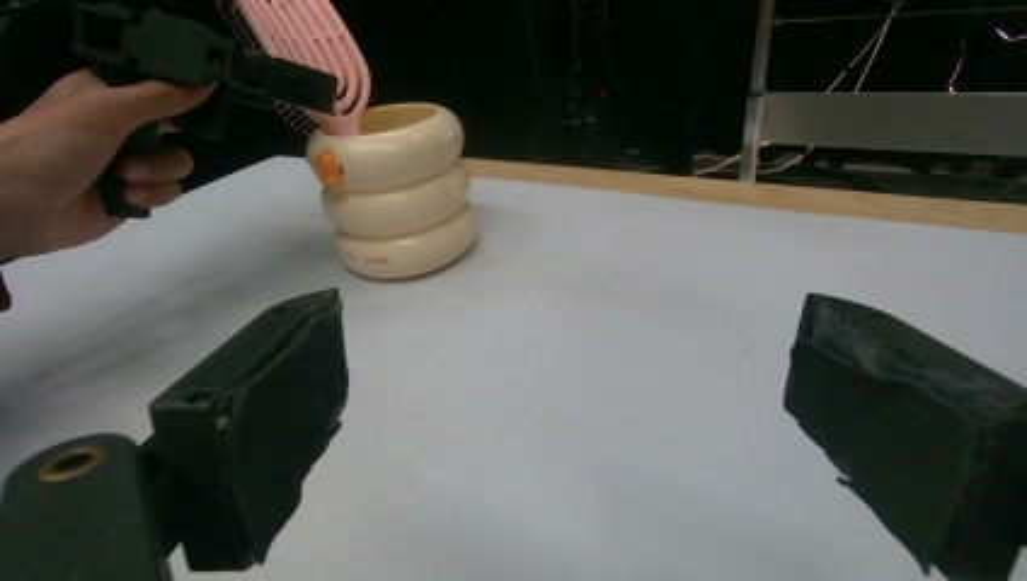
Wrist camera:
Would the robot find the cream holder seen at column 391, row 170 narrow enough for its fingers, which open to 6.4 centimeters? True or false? False.
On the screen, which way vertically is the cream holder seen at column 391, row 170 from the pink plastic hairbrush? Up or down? Down.
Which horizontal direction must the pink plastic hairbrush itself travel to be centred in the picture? Right.
